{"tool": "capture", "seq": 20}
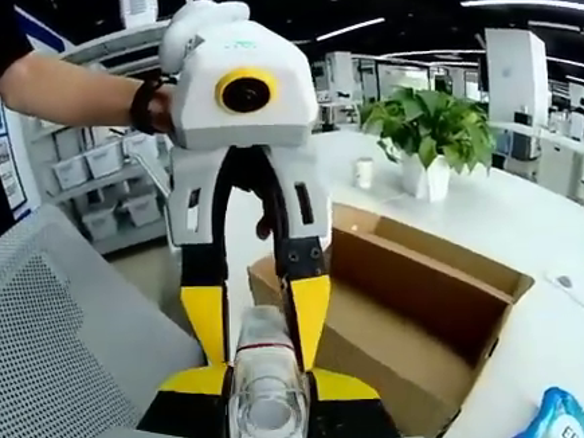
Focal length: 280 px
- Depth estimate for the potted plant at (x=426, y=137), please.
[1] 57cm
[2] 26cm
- 1
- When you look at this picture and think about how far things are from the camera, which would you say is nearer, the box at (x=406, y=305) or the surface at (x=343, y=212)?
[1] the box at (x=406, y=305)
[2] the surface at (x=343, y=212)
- 1
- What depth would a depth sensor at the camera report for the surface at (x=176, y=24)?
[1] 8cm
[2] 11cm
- 2
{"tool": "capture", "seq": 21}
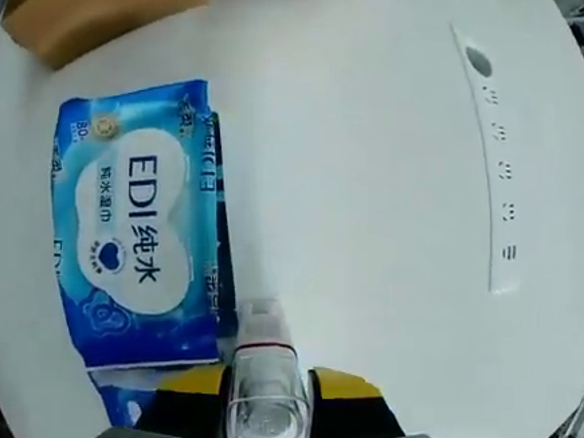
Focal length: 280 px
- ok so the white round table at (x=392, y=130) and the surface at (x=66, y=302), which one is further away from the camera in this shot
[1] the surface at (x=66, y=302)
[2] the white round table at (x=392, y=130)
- 2
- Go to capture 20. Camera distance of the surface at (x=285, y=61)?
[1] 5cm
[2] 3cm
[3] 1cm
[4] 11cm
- 4
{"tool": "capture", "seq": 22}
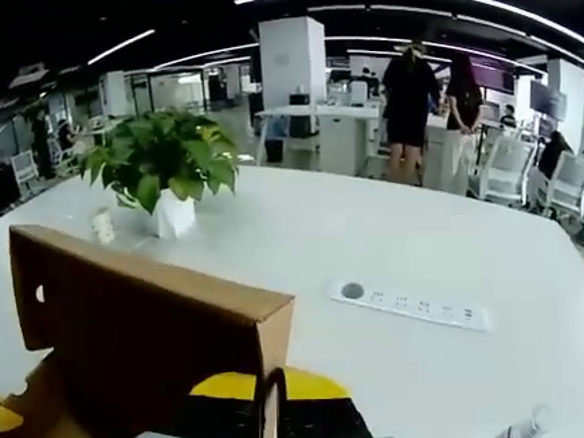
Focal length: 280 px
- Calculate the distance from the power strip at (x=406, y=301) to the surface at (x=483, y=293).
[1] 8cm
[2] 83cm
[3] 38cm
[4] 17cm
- 4
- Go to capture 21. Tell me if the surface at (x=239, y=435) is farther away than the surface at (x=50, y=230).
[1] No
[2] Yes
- 1
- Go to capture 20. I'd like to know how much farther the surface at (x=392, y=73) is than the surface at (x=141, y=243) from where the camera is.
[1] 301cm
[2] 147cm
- 1
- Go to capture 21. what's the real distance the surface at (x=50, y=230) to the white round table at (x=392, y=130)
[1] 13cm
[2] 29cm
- 2
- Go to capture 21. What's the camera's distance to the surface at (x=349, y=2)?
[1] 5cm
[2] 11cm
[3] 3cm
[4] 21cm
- 4
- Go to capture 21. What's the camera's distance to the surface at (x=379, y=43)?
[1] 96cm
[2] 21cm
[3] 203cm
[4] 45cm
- 2
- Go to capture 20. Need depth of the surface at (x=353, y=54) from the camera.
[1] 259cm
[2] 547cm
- 2
